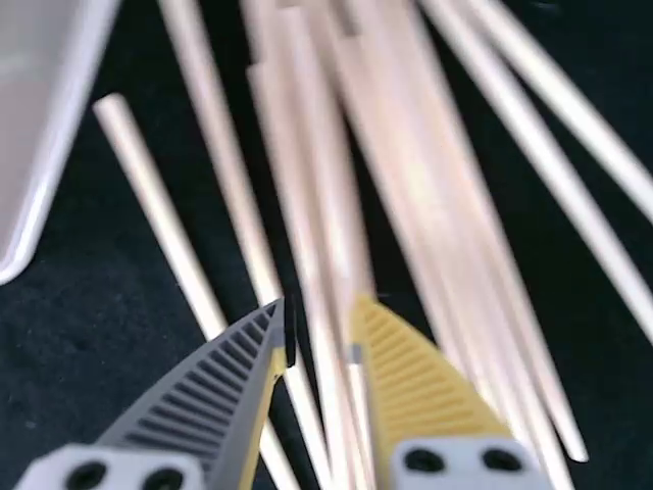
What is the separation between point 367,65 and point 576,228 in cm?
8.1

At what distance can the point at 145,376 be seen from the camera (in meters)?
0.170

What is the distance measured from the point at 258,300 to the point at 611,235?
11.4 cm

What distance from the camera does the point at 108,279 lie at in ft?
0.540

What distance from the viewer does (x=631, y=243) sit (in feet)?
0.456

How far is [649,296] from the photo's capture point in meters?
0.141

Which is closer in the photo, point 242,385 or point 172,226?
point 242,385

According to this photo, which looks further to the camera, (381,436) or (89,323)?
(89,323)

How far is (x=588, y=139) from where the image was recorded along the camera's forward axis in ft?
0.446

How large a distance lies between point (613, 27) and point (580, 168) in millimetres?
40

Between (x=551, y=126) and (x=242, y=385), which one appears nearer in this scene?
(x=242, y=385)

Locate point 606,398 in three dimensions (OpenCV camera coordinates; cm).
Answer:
(9.0, 5.0, 14.8)

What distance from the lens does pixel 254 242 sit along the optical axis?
15.5cm

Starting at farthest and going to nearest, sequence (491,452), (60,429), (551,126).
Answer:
(60,429) → (551,126) → (491,452)

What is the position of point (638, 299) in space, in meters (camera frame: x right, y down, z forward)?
(0.096, 0.017, 0.142)

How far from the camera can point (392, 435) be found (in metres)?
0.084

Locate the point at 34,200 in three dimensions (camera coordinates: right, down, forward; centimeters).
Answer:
(-10.2, -1.5, 16.2)

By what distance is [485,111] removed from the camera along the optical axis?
139 mm

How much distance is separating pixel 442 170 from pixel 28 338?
0.532 ft

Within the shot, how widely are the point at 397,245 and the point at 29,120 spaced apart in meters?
0.131

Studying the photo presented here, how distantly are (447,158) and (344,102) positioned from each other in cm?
3.7

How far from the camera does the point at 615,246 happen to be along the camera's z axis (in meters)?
0.140

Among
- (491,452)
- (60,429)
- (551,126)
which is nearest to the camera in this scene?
(491,452)
